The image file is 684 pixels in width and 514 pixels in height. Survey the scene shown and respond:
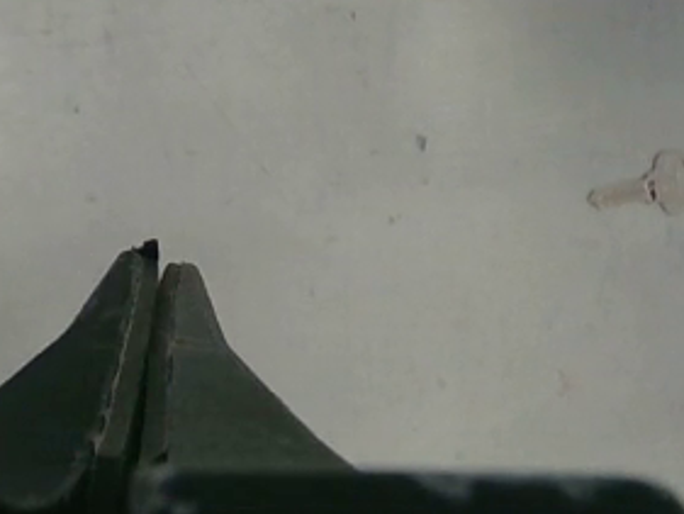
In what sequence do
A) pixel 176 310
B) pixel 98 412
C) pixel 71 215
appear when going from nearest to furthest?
pixel 98 412
pixel 176 310
pixel 71 215

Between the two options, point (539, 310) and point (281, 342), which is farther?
point (539, 310)

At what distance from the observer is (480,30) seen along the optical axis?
1.198 feet

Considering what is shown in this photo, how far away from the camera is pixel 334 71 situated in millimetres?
339

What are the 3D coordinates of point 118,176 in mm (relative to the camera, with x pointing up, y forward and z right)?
(26, 305, -73)

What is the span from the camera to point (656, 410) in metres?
0.40

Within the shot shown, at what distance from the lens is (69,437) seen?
8.0cm

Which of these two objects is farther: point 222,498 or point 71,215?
point 71,215

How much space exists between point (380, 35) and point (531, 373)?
5.45 inches

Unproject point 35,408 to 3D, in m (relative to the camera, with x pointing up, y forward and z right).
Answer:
(-0.014, 0.086, -0.028)

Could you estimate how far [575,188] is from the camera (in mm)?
385

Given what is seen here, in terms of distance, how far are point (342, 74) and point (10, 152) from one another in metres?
0.12

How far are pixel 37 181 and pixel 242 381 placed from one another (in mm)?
217

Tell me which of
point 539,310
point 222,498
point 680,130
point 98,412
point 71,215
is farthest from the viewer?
point 680,130

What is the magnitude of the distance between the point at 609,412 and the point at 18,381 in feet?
1.09

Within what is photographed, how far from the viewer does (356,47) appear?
0.34 meters

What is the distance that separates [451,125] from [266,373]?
11.4 centimetres

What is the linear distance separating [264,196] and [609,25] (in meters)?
0.16

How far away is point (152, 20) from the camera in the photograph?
0.31 m

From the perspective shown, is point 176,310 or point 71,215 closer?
point 176,310

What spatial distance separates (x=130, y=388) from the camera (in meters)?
0.09

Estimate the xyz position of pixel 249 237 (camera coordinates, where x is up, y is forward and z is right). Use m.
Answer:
(0.007, 0.326, -0.032)

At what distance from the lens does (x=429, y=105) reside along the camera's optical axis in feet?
1.17
